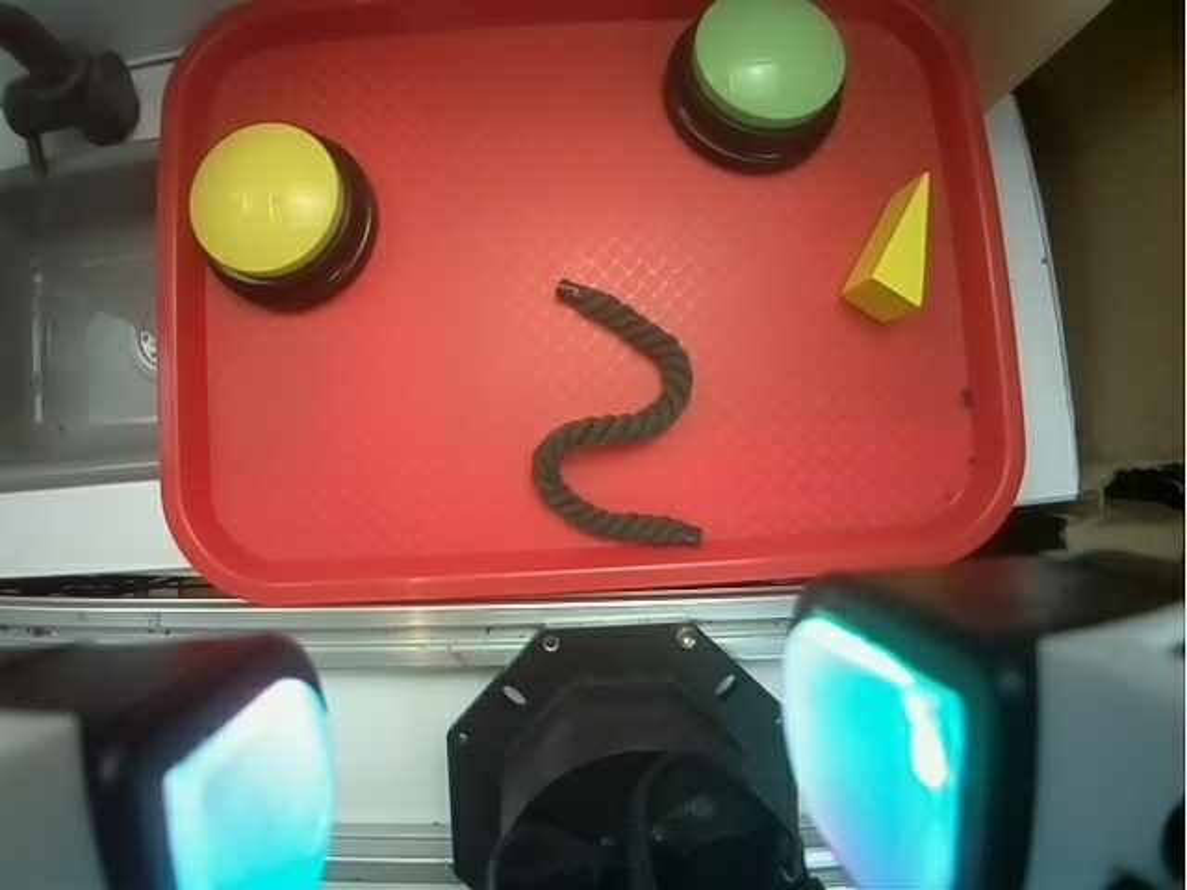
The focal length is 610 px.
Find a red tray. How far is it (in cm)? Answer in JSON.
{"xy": [588, 566], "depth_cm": 28.1}
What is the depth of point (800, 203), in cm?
29.8
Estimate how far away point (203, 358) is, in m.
0.286
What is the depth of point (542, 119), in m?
0.296
